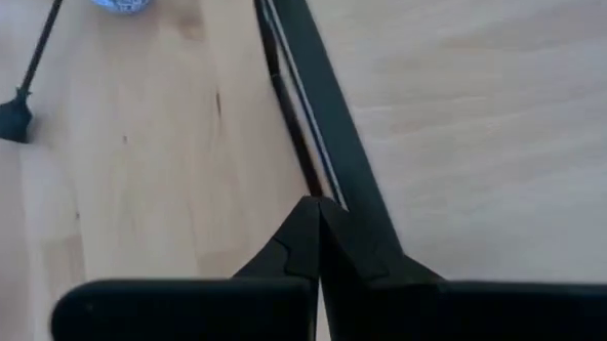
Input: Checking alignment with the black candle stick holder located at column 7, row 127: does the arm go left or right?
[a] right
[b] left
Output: b
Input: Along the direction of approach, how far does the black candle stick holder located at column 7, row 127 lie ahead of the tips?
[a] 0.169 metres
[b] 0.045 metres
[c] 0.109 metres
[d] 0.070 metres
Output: a
